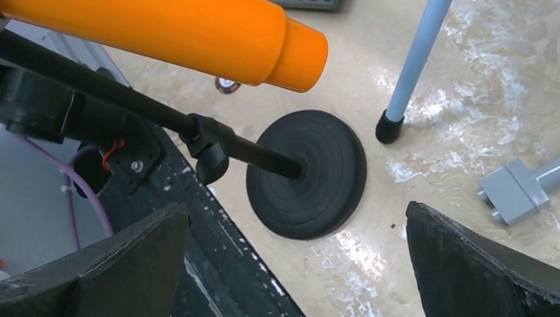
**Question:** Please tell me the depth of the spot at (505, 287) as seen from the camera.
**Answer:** It's about 8.0 centimetres away.

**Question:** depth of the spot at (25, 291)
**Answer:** Close to 7.1 centimetres.

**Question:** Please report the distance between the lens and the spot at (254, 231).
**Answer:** Around 39.0 centimetres.

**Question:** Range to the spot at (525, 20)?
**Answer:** 29.8 centimetres, roughly.

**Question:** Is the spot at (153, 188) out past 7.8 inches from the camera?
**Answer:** Yep

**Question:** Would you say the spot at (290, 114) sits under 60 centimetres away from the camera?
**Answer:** Yep

